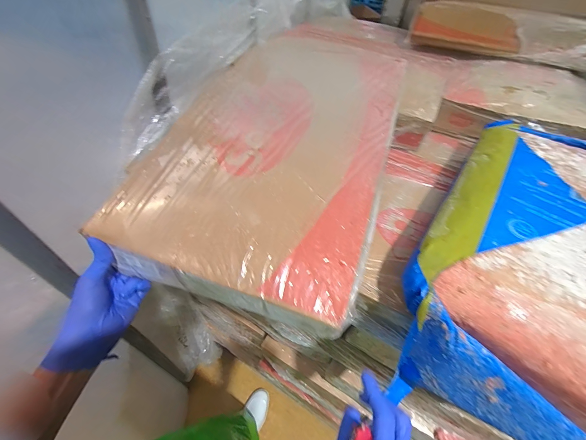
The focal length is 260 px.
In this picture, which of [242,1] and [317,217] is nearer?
[317,217]

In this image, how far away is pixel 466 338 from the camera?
307 mm

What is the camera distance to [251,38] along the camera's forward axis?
82.4cm

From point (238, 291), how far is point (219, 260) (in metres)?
0.047

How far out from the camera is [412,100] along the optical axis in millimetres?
655

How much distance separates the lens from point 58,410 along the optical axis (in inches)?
12.48

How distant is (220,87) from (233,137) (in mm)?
177

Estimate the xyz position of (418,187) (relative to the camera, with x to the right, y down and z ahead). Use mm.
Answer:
(281, -74, 582)

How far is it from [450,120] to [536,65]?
0.361m

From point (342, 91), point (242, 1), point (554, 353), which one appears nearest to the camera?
point (554, 353)

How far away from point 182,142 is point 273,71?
0.284 m

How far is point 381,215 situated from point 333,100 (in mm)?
243

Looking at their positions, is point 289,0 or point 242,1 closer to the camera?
point 242,1

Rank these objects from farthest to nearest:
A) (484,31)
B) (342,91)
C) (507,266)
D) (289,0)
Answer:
(289,0), (484,31), (342,91), (507,266)

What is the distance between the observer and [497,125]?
621 mm

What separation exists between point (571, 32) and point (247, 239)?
3.610 feet

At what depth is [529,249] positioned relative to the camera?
34.3 centimetres

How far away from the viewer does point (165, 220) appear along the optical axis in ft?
1.168

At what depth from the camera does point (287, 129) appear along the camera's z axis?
0.450 metres

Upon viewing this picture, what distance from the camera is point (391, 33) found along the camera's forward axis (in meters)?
1.068

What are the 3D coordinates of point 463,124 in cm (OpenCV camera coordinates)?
(48.5, -27.0, 73.7)

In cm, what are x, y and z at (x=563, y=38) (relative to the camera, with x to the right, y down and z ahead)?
(79.0, -52.8, 75.6)

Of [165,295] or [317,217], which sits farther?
[165,295]
